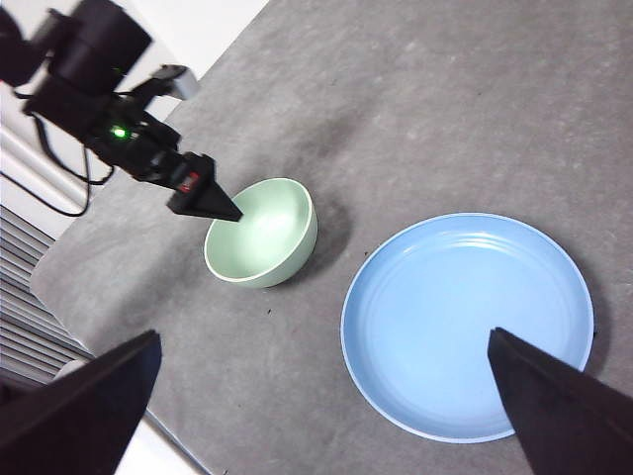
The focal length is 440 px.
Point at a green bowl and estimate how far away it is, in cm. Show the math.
Pixel: (258, 251)
Endpoints: (225, 280), (305, 189)
Size in the image = sqrt((305 - 225)^2 + (280 - 189)^2) = 121 px
Actual size: about 13.1 cm
Depth = focal length * actual size / size in the image = 440 * 13.1 / 121 = 47.6 cm
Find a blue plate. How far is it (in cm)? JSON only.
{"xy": [453, 277], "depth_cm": 40.4}
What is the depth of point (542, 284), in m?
0.367
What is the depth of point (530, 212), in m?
0.414
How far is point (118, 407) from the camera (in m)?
0.102
